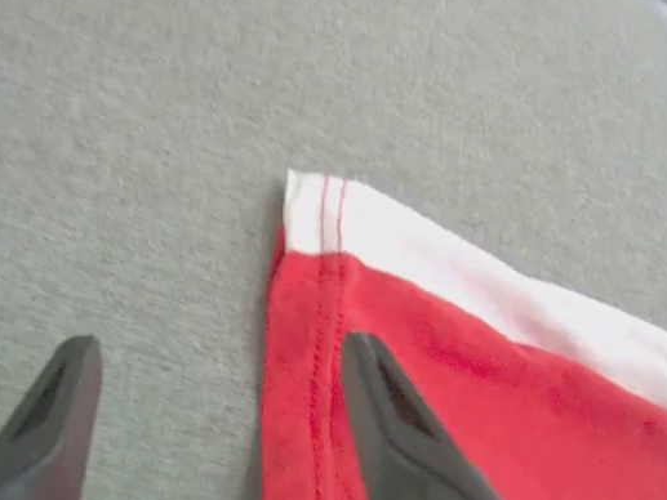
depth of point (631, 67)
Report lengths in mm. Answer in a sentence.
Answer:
The depth of point (631, 67) is 343 mm.
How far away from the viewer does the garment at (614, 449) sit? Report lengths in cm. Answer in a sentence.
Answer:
The range from the camera to the garment at (614, 449) is 21.1 cm.
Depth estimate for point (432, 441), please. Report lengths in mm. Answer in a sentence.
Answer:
The estimated depth of point (432, 441) from the camera is 84 mm.
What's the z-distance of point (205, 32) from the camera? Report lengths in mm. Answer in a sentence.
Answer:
Point (205, 32) lies at roughly 193 mm from the camera.
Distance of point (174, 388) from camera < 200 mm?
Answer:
yes
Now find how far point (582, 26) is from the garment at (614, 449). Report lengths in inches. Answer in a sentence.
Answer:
The distance of the garment at (614, 449) from point (582, 26) is about 8.2 in.
